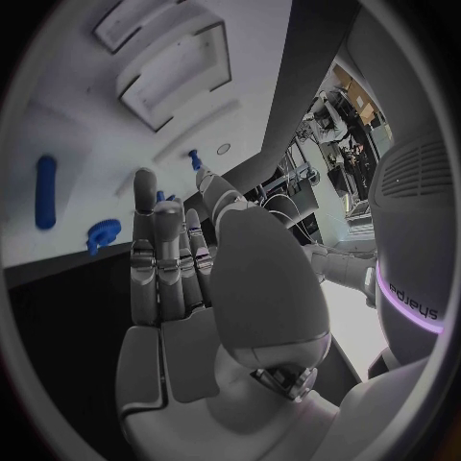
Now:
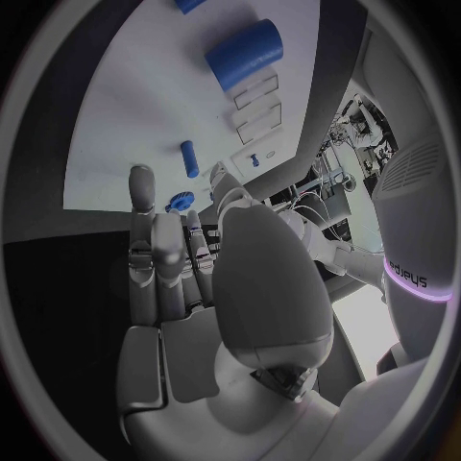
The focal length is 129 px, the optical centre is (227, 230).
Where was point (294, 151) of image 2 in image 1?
[259, 147]
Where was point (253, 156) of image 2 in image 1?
[191, 153]
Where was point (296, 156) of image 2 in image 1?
[261, 152]
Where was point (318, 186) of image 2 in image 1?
[284, 183]
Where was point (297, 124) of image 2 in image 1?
[264, 98]
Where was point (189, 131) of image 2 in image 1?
[50, 133]
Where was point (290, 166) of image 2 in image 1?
[255, 165]
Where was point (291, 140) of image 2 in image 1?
[255, 127]
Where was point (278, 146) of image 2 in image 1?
[235, 135]
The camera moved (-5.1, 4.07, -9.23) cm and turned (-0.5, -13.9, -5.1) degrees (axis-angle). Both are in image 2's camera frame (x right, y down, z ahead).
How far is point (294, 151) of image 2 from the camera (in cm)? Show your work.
In image 1: (259, 147)
Lens distortion: too large to triangulate
Depth by eye ≈ 30.5 cm
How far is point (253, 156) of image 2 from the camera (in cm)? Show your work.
In image 1: (191, 153)
Lens distortion: too large to triangulate
Depth by eye ≈ 24.2 cm
